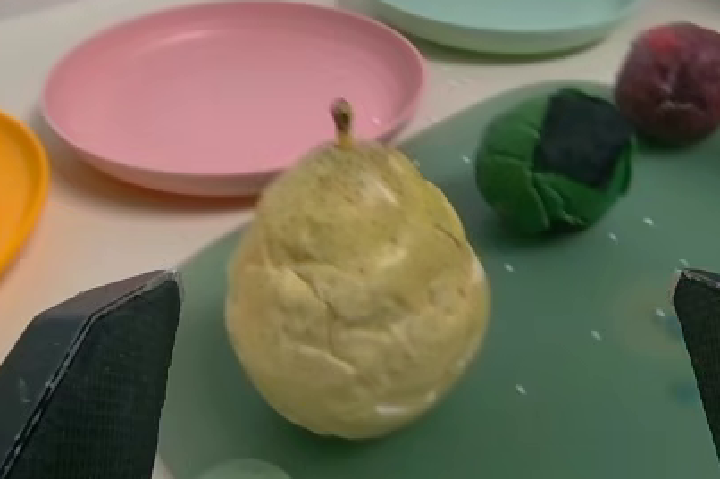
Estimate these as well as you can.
Which side of centre, left or right, is the only one the green ball at [554, 158] is absent from?
[A] left [B] right
A
Which side of the green ball at [554, 158], left or right from the camera's view, can a gripper come in from sideways with no risk of bumping the dark red fruit at [674, 92]?
[A] right [B] left
B
Which way should the camera pan to push the dark red fruit at [674, 92] out of the frame as quickly as possible: right or left?
[A] left [B] right
A
